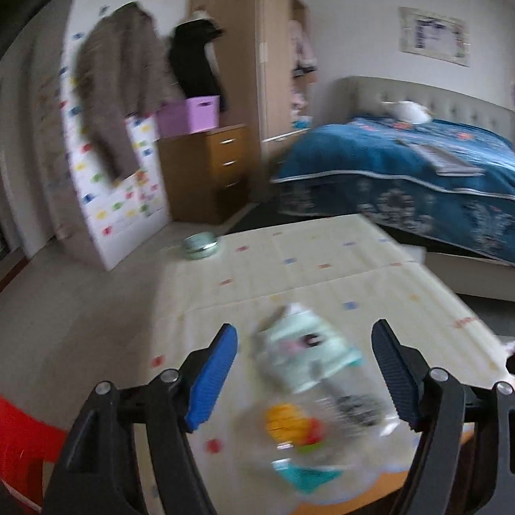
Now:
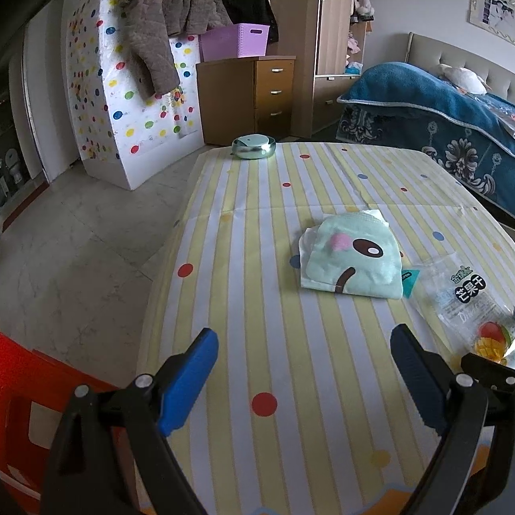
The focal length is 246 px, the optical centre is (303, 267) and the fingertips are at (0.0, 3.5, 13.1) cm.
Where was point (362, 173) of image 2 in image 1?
[288, 257]
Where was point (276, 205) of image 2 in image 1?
[220, 303]
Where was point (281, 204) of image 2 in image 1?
[221, 301]
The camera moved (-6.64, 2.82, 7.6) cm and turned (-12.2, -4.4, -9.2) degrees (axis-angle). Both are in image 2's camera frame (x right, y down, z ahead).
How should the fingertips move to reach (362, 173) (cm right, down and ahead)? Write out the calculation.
Match in image 1: (288, 257)
Lens distortion: too large to triangulate
Depth: about 32.0 cm
Right of the camera: about 8.2 cm
Down from the camera: about -13.2 cm
From the fingertips = (right, down, depth) - fingertips = (8.2, -13.2, 32.0) - (0.0, 3.5, 13.1) = (8.2, -16.7, 18.9) cm
Is that point where the fingertips would close? no
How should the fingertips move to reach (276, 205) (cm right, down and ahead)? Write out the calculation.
Match in image 1: (220, 303)
Lens distortion: too large to triangulate
Depth: about 25.3 cm
Right of the camera = (x - centre x) * depth / focal length = (276 - 303) * 25.3 / 246 = -2.8 cm
Down from the camera = (y - centre y) * depth / focal length = (205 - 267) * 25.3 / 246 = -6.4 cm
From the fingertips = (right, down, depth) - fingertips = (-2.8, -6.4, 25.3) - (0.0, 3.5, 13.1) = (-2.8, -9.9, 12.2) cm
Is that point where the fingertips would close? no
